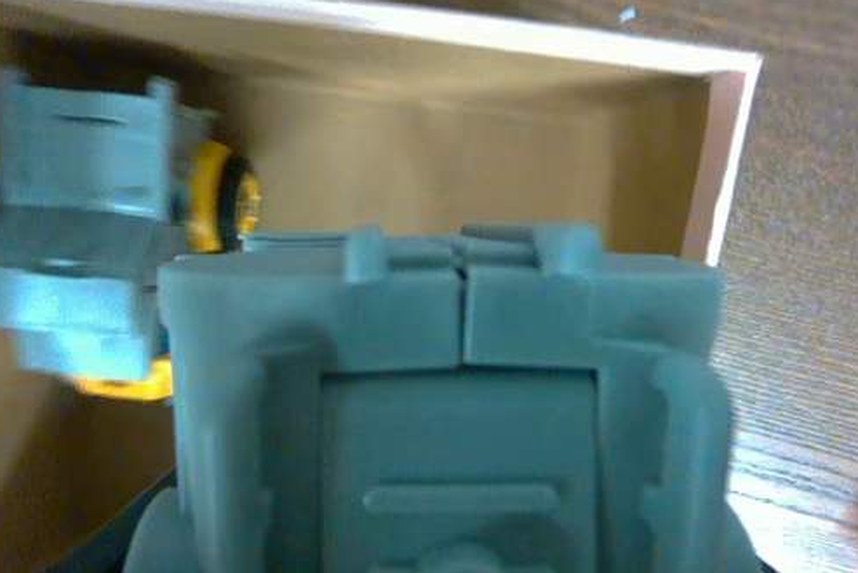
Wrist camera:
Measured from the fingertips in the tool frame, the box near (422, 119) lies 0.4 inches right, 1.4 inches up and 5.5 inches forward.
